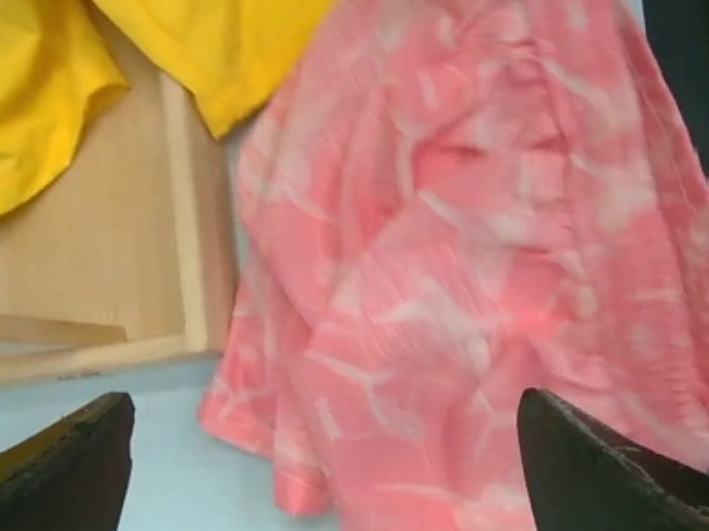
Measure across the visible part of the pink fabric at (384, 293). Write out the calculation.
Physical size ≈ 29.7 cm
Edges: (219, 371), (692, 151)
Apparent size = √((692 − 219)² + (371 − 151)²) = 522 px
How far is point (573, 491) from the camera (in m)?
0.118
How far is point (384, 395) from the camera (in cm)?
38.4
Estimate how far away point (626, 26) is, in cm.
36.9
